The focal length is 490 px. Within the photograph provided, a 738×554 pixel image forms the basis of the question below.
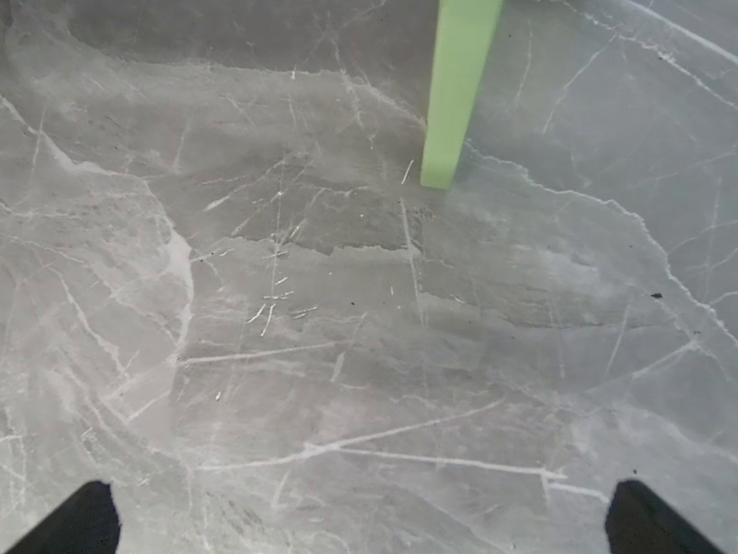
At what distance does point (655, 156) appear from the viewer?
0.688 ft

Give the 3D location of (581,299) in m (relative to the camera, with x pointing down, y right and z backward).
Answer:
(0.008, 0.087, -0.201)

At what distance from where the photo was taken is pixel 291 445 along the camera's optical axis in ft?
0.645

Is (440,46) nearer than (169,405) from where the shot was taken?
Yes

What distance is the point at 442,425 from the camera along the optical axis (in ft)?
0.642

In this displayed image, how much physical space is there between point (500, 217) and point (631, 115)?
7.6cm

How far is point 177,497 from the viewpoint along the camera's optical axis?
195 millimetres

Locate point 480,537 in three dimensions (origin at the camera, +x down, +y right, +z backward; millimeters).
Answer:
(88, 41, -189)

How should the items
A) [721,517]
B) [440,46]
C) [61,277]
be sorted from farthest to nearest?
[61,277] > [721,517] > [440,46]

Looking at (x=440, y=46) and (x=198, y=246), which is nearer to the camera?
(x=440, y=46)

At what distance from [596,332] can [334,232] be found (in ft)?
0.375

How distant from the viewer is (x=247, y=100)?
0.222 metres

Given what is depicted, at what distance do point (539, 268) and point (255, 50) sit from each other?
16.2cm

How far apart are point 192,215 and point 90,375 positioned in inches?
2.89

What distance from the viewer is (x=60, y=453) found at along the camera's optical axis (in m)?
0.200

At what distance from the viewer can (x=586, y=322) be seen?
200mm

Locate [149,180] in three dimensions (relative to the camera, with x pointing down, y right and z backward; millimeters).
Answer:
(-41, -99, -217)

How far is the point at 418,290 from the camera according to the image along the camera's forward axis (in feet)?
0.671

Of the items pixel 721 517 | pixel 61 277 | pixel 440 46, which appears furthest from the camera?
pixel 61 277

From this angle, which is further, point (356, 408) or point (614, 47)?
point (614, 47)

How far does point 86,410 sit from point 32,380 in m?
0.027

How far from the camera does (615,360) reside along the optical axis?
19.7cm

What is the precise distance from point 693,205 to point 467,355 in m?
0.114
